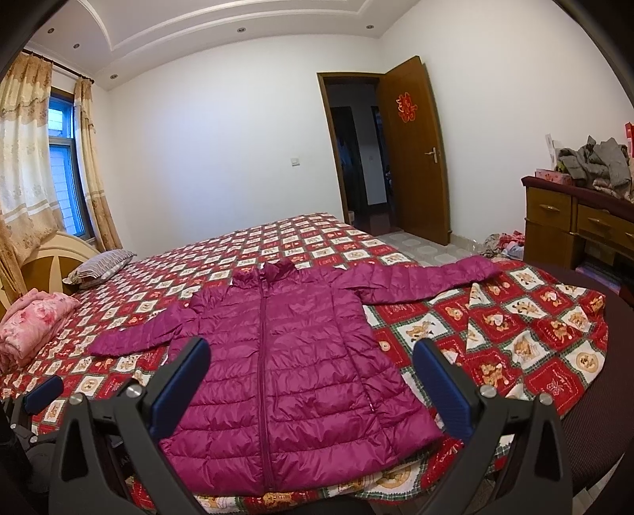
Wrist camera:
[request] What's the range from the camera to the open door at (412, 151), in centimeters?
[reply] 222.4 cm, roughly.
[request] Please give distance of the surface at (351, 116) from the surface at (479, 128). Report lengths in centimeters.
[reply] Estimated: 270.6 cm.
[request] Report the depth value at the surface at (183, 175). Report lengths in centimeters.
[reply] I'd estimate 209.7 cm.
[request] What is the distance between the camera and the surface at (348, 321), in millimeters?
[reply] Around 472 mm.
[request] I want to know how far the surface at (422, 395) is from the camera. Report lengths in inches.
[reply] The camera is 11.6 in from the surface at (422, 395).
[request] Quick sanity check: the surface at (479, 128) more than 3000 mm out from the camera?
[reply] No.
